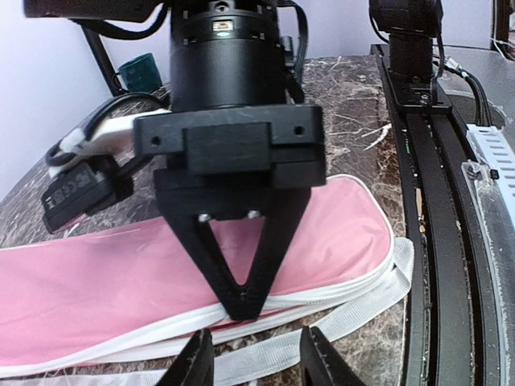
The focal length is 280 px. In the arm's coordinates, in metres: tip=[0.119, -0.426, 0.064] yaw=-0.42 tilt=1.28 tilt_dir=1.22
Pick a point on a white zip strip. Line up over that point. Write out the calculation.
White zip strip: pixel (249, 363)
Where the gripper would land: (280, 370)
Error right in the picture ≈ -0.018 m
Error up in the picture ≈ 0.005 m
Picture right, in the arm's axes = (cos(yaw), sin(yaw)) = (cos(-0.42), sin(-0.42)) = (0.913, -0.408)
Picture up, in the arm's axes = (-sin(yaw), cos(yaw)) = (0.408, 0.913)
Move = error right * picture right + error up * picture up = -0.018 * (0.913, -0.408) + 0.005 * (0.408, 0.913) = (-0.014, 0.012) m
Target = tip + move = (0.119, -0.426) + (-0.014, 0.012) = (0.105, -0.414) m
Distance to move = sqrt((-0.014)^2 + 0.012^2) = 0.018 m
Already lined up (within 0.02 m)? 0.018 < 0.02, so yes
